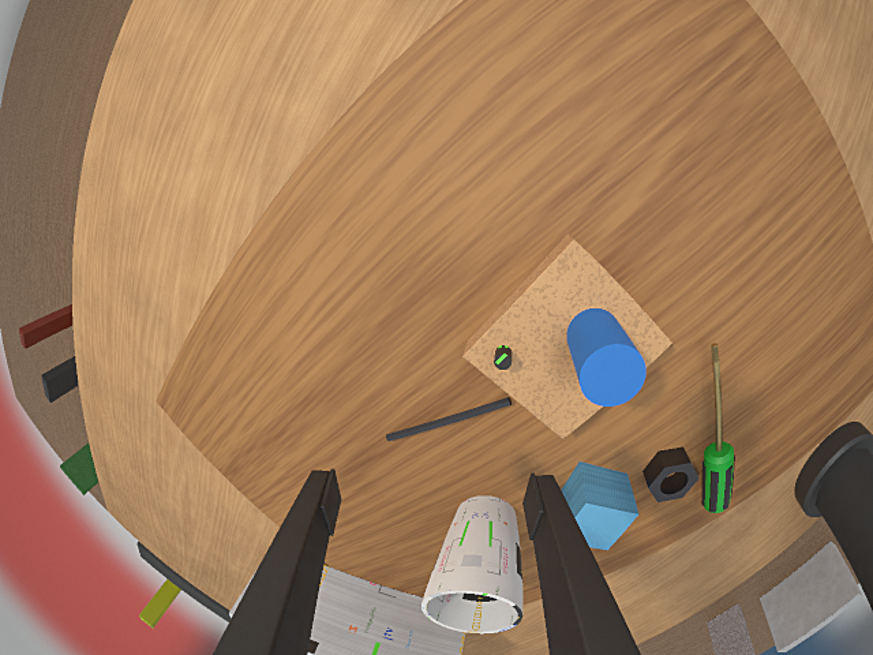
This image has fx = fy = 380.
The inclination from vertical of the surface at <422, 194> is 90 deg.
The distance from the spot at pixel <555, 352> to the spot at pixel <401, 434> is 11.2cm.
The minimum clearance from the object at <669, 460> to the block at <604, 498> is 1.1cm.
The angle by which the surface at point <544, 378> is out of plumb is 90 deg.
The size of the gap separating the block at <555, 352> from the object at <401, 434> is 0.9cm.
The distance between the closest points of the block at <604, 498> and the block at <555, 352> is 3.7cm.
